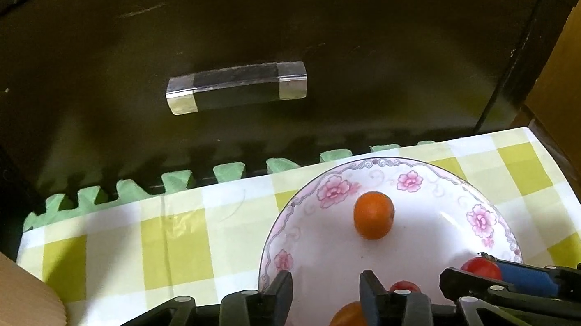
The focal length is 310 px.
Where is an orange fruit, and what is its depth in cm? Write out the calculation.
Position in the image: (373, 209)
Opposite edges: (373, 191), (373, 239)
Apparent span = 239 - 191 = 48 px
True span ≈ 3.4 cm
Distance from the camera = focal length * true span / apparent span = 310 * 3.4 / 48 = 22.0 cm
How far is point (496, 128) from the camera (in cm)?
28.7
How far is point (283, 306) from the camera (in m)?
0.118
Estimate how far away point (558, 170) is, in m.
0.276
